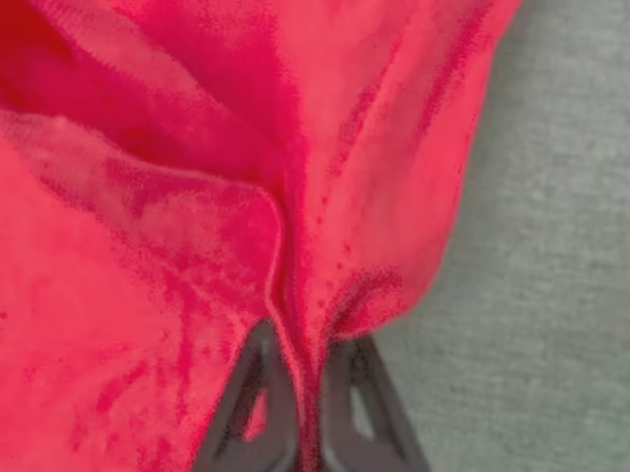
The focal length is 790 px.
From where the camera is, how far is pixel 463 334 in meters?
0.147

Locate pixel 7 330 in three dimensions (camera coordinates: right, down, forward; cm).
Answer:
(-6.4, 2.0, 15.8)

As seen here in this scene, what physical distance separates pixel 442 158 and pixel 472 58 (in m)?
0.022

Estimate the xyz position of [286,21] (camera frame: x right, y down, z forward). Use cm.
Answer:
(-0.5, -3.8, 14.2)

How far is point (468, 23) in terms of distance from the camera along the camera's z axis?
14.2 cm

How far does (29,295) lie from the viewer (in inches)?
6.13

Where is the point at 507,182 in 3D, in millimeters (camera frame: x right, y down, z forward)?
(36, -10, 147)

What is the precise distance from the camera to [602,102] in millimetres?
146

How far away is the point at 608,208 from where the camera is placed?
0.144m

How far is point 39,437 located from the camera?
158 mm

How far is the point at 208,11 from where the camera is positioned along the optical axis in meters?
0.151

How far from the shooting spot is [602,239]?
0.144m

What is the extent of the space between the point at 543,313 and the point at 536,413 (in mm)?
19

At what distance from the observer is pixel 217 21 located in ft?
0.491
